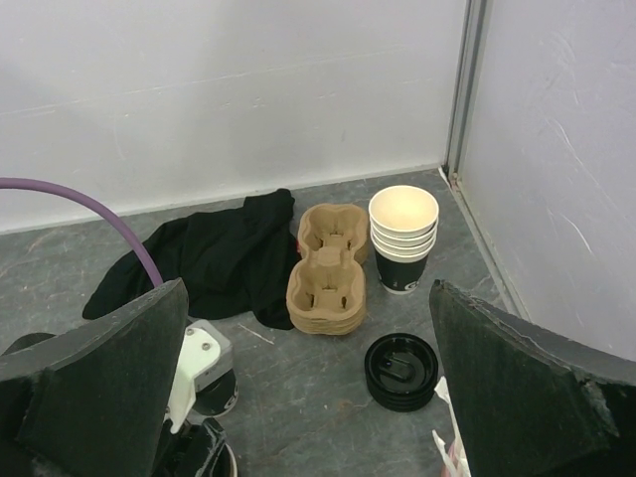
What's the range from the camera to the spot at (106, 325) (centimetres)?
roughly 10.0 cm
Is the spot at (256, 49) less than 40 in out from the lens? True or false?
true
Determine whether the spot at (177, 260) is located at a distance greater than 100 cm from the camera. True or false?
false
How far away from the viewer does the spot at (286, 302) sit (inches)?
roughly 23.1 in
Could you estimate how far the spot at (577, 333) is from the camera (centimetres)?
roughly 52.8 cm
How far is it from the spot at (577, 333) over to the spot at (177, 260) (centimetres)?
roughly 57.4 cm
